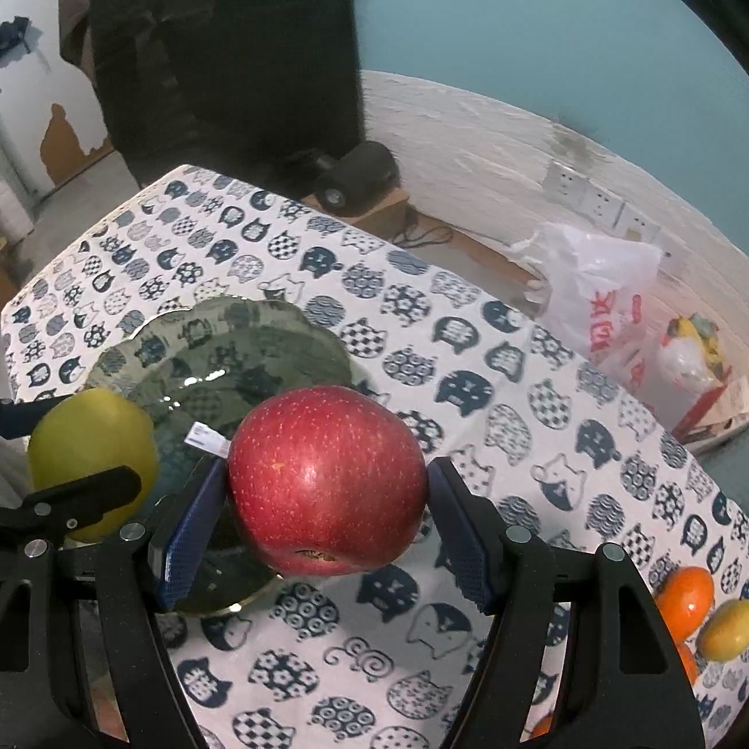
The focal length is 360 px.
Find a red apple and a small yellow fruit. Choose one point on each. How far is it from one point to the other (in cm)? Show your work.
Red apple: at (325, 469), depth: about 9.2 cm
Small yellow fruit: at (95, 432), depth: about 13.5 cm
Difference across the image: about 10.3 cm
Depth difference = 13.5 - 9.2 = 4.3 cm
Total distance = sqrt(difference across the image^2 + depth difference^2) = sqrt(10.3^2 + 4.3^2) = 11.2 cm
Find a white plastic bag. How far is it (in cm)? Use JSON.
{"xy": [597, 276], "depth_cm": 46.7}
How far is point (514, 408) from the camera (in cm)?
22.9
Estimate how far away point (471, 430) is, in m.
0.220
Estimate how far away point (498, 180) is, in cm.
63.7
